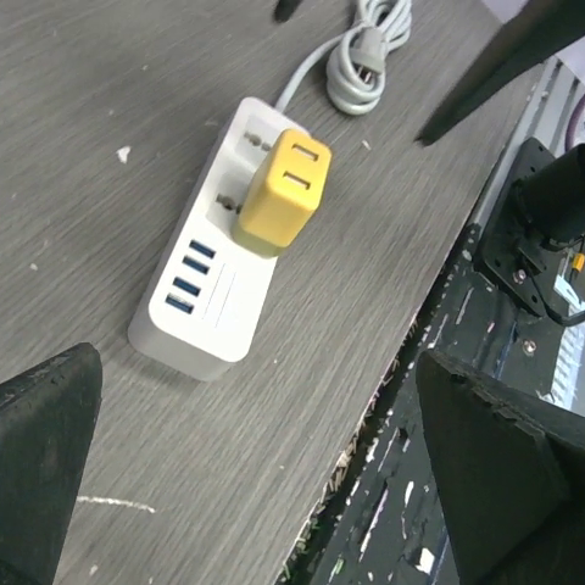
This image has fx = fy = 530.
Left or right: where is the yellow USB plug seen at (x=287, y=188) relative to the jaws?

Right.

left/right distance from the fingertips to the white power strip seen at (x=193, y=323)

29 mm left.

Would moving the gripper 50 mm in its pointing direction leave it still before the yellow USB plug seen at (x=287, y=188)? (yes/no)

Yes.

